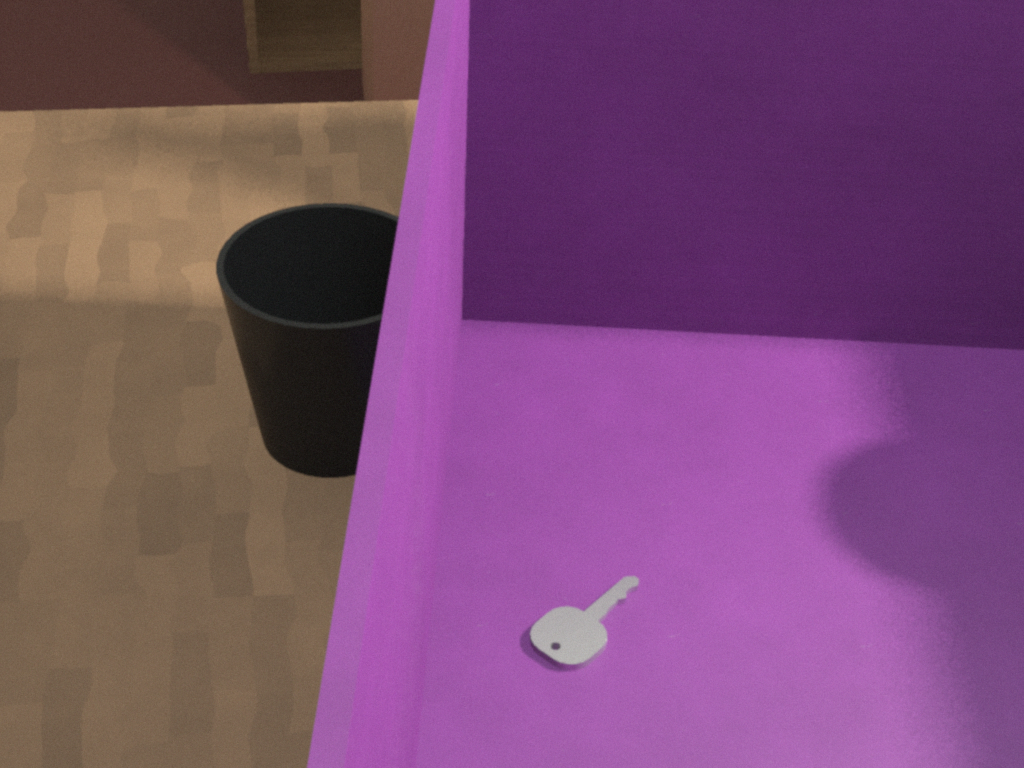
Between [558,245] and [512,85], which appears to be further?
[558,245]

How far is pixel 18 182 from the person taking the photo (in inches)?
34.38

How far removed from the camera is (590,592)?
0.649 metres

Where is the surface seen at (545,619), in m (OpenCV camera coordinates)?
(0.013, 0.091, 0.632)

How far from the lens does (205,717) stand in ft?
1.961

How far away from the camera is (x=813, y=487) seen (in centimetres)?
70.3

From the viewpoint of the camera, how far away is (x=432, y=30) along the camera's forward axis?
54.9cm

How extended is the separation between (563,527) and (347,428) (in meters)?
0.099

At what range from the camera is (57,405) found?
732 mm

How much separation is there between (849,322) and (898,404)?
51mm

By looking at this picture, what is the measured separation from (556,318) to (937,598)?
230mm

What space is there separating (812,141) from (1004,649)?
23.3 centimetres

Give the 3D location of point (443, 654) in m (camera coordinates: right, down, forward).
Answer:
(-0.026, 0.103, 0.621)

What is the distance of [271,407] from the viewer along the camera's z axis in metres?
0.679

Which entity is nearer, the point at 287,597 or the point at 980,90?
the point at 287,597

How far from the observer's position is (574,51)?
69.6 cm

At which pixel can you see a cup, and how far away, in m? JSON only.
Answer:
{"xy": [309, 360], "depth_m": 0.648}

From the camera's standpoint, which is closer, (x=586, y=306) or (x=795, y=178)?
(x=795, y=178)
